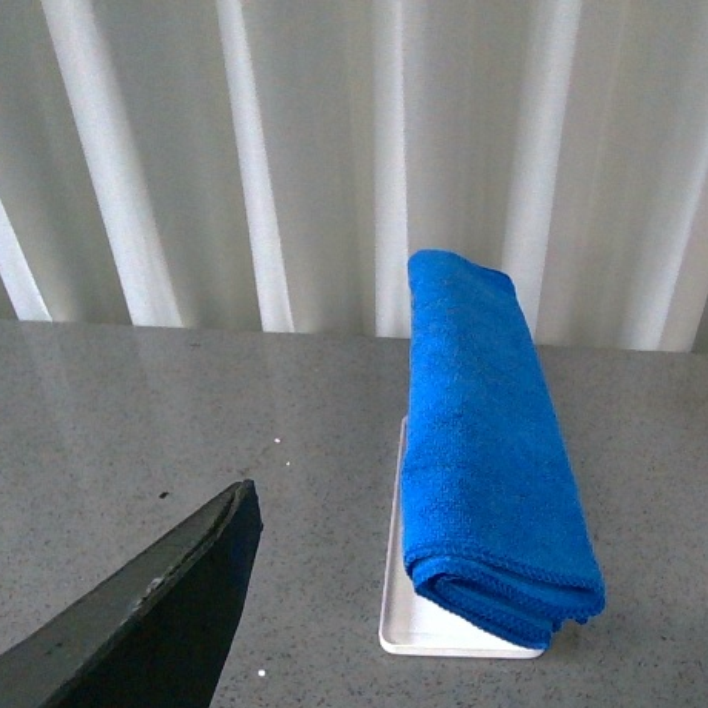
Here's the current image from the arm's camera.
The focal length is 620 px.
Q1. would 30 cm of forward travel leave the gripper short of the towel at pixel [496, 542]
(Y/N)
A1. N

Q2. up/down in my cam frame to face the towel at pixel [496, 542]
A2. Move the hand down.

